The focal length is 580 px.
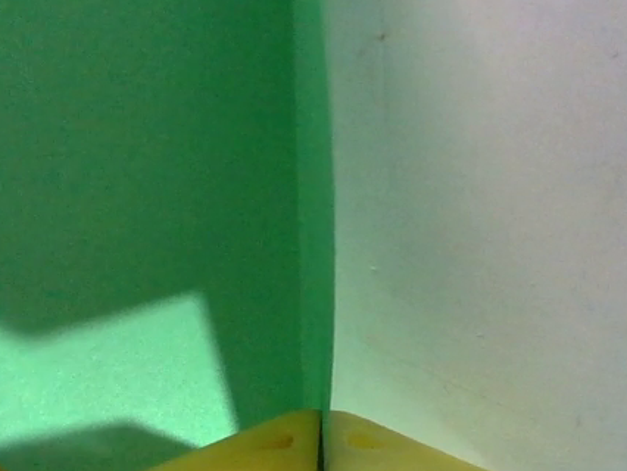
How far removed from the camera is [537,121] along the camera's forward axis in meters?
0.067

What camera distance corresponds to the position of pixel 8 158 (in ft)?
0.310

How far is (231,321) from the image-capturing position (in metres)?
0.101

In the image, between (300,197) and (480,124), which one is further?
(300,197)

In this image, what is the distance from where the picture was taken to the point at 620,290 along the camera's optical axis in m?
0.068

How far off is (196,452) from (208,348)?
29 mm

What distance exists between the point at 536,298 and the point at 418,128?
0.089 ft

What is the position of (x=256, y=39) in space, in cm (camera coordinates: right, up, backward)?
(-0.8, 2.8, -8.3)

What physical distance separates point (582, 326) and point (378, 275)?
32mm

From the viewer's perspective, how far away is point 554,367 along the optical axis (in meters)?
0.078

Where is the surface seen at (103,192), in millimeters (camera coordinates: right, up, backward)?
(-35, 7, -95)

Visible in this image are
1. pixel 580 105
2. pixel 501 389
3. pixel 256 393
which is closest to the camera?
pixel 580 105

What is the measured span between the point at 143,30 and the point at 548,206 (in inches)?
2.43

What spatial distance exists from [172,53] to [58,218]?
0.035 meters

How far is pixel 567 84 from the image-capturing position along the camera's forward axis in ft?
0.206

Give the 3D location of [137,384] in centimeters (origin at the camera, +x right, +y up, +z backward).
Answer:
(-3.3, -2.8, -10.9)

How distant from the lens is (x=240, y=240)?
3.77 inches

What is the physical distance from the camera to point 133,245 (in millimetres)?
98

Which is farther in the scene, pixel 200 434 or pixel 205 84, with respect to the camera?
pixel 200 434

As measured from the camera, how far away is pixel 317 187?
0.298 feet

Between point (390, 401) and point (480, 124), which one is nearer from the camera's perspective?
point (480, 124)

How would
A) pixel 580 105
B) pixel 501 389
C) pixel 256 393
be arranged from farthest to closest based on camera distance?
1. pixel 256 393
2. pixel 501 389
3. pixel 580 105
